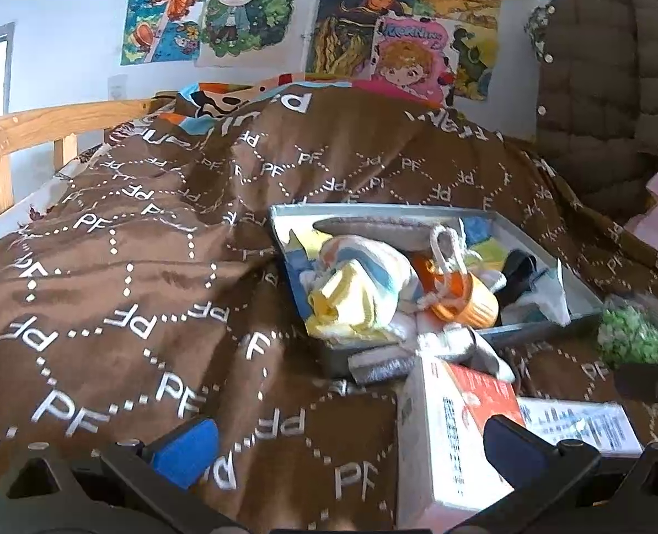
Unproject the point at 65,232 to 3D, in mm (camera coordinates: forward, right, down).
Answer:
(331, -247, -40)

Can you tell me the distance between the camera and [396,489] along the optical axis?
0.207 metres

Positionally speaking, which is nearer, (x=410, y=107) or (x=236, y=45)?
(x=410, y=107)

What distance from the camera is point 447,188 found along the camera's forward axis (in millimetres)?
638

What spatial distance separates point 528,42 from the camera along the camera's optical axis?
1024mm

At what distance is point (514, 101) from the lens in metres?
1.099

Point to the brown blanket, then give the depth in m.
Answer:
(126,270), 0.270 m

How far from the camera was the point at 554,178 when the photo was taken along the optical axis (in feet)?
2.377

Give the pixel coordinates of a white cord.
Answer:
(458,260)

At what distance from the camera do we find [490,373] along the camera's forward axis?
0.962ft

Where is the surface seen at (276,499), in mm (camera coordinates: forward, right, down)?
(184, -28, 116)

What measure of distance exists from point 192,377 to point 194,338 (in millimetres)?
41

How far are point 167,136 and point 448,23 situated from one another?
0.832 meters

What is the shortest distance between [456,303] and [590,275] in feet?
1.159

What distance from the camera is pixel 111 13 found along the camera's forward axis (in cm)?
96.2

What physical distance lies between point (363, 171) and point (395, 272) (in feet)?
1.035

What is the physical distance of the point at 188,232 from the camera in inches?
14.40

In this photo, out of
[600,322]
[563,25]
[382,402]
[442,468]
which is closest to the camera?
[442,468]

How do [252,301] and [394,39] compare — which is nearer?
[252,301]
